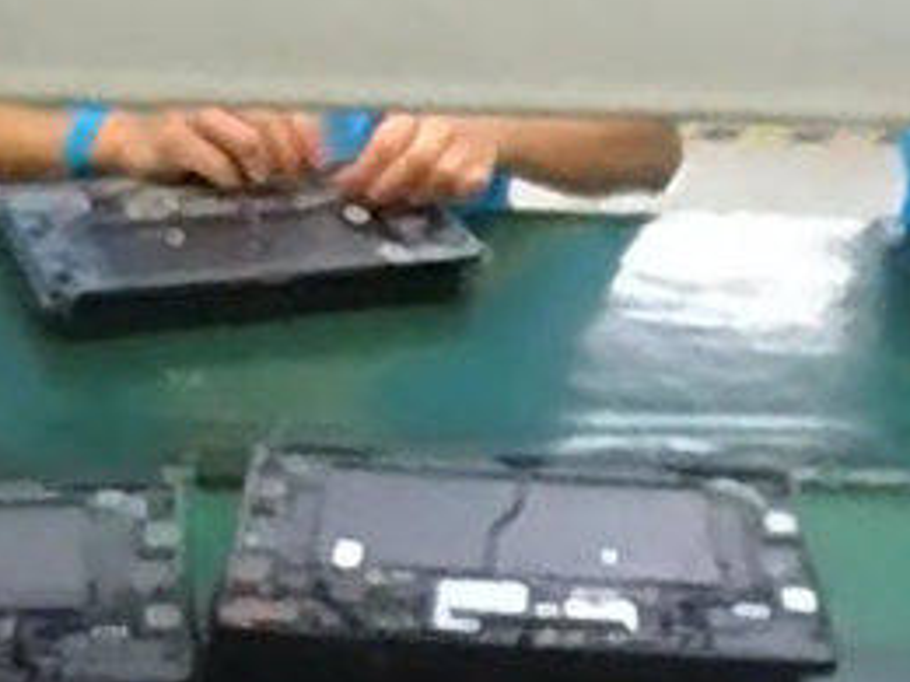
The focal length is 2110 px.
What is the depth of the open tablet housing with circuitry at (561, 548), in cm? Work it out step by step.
Edge pixels: (224, 567), (823, 595)
Physical size ≈ 27.0 cm
Size in the image = √((823 − 224)² + (595 − 567)²) = 600 px
Distance from the camera = focal length × physical size ÷ size in the image = 2110 × 27.0 ÷ 600 = 95.0 cm
